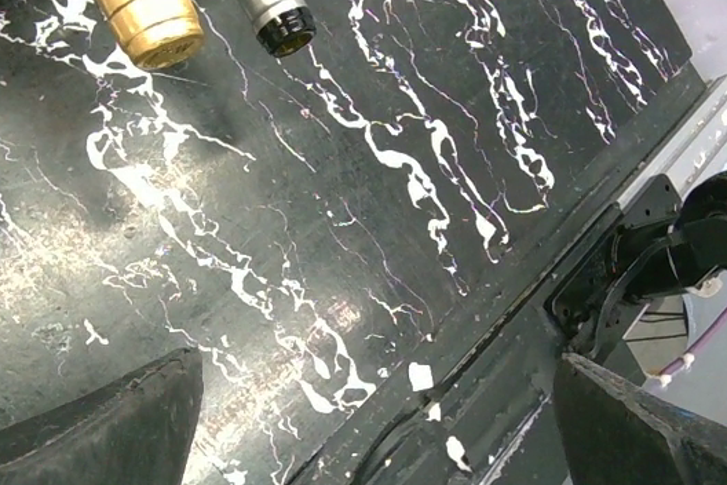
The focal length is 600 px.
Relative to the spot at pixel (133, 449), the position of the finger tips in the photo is higher.
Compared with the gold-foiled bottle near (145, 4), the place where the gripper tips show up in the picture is lower.
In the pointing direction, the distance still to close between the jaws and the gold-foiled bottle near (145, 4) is 11.6 centimeters.
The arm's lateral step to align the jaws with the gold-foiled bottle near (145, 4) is 7.7 centimeters left.
